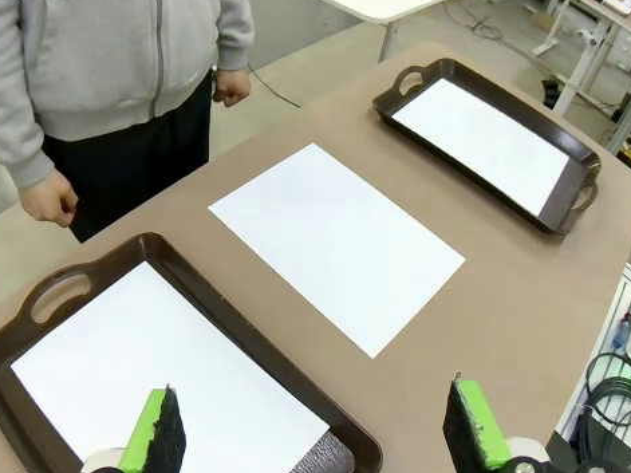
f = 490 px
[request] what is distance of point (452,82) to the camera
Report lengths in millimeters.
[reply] About 924 mm from the camera.
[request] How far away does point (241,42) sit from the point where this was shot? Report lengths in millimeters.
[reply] It's 819 mm away.
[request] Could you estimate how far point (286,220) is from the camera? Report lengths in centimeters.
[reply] I'd estimate 65.1 cm.
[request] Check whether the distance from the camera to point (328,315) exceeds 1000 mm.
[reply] no
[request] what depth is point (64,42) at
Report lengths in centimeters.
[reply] 53.0 cm from the camera.
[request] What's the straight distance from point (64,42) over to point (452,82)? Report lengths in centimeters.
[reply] About 71.8 cm.
